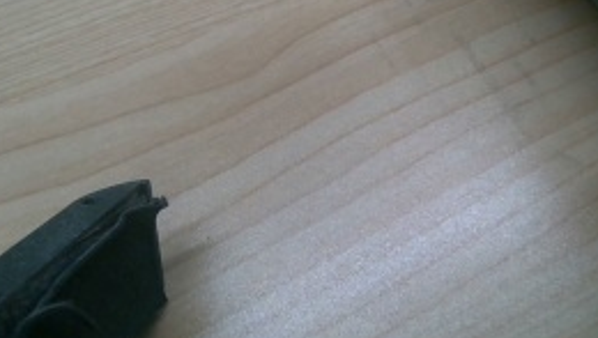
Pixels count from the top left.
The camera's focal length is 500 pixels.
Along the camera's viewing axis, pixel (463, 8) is 125 millimeters out.
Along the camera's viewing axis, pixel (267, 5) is 132 millimeters out.
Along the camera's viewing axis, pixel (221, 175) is 111 millimeters out.
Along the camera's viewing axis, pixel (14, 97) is 126 millimeters out.
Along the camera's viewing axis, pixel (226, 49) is 126 millimeters out.
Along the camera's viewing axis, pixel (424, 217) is 102 millimeters out.
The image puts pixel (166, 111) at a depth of 120 millimeters.
